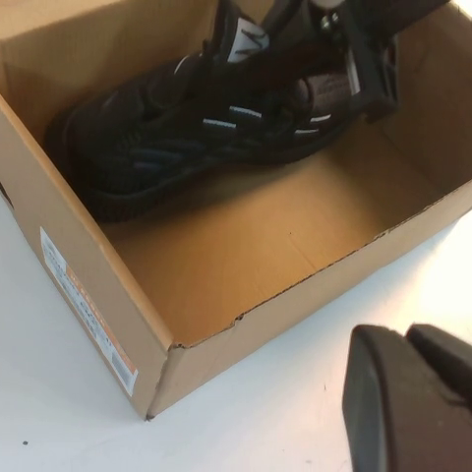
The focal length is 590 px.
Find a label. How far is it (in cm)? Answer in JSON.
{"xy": [121, 364], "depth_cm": 35.4}
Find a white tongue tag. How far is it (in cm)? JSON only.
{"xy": [250, 39], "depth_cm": 37.0}
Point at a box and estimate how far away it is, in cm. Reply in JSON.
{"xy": [178, 290], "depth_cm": 42.3}
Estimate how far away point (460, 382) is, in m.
0.089
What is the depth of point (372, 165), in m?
0.508
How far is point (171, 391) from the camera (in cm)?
33.3
